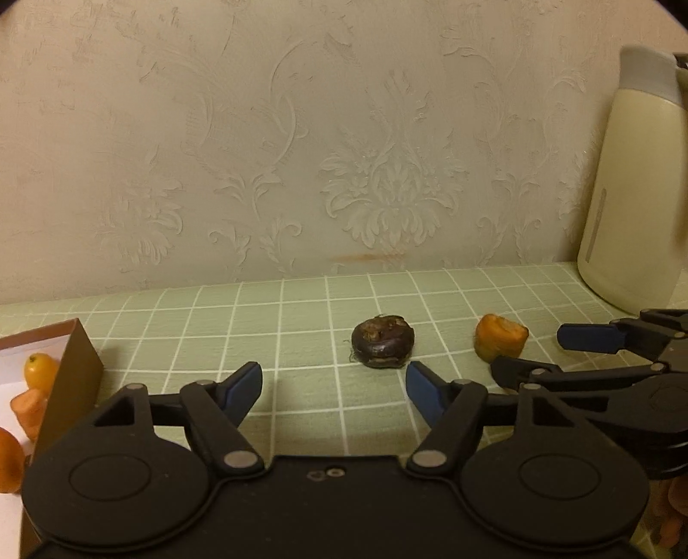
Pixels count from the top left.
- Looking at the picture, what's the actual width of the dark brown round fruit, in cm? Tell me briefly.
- Probably around 4.0 cm.
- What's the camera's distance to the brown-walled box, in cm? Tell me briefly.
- Close to 14.1 cm.
